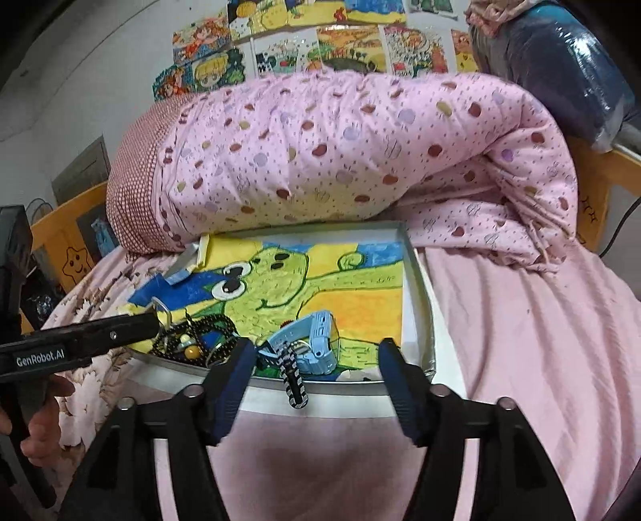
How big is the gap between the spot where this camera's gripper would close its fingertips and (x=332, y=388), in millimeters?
65

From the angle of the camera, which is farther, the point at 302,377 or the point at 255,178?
the point at 255,178

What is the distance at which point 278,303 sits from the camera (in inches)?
11.42

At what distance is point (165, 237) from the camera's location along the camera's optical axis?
394mm

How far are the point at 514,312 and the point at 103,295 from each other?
0.646 metres

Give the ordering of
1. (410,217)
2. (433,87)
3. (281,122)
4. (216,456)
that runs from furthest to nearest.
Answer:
(410,217), (281,122), (433,87), (216,456)

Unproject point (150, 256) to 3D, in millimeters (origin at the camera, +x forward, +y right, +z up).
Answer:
(474, -383, 52)

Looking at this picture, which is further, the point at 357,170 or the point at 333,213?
the point at 333,213

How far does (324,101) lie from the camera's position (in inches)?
10.87

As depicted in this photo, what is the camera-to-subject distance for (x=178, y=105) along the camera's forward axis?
39.3 centimetres

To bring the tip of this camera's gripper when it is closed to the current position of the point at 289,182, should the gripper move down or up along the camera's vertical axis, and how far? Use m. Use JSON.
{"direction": "up", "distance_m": 0.157}

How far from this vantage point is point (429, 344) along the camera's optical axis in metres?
0.176

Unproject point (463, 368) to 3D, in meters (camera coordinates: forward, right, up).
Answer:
(0.179, 0.130, -0.078)

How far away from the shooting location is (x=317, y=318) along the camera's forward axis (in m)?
0.208

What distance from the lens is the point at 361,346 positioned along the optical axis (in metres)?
0.222

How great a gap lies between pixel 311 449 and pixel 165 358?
0.165 meters

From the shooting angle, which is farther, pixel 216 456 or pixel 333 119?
pixel 333 119

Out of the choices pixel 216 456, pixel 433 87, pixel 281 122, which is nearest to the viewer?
pixel 216 456

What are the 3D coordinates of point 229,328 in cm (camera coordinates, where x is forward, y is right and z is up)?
(25.8, -9.6, -5.5)

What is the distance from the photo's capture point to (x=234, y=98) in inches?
13.65

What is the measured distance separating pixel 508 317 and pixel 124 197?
649 mm

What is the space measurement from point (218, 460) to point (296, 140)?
1.132ft

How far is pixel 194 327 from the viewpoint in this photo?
0.252 meters

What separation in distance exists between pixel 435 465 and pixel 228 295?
0.313m

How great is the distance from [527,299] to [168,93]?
1.417 metres

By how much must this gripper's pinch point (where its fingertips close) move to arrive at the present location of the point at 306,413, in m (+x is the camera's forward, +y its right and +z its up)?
(0.049, -0.009, -0.071)

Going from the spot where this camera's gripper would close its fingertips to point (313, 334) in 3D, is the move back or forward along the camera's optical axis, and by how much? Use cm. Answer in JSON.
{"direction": "forward", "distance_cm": 6.4}
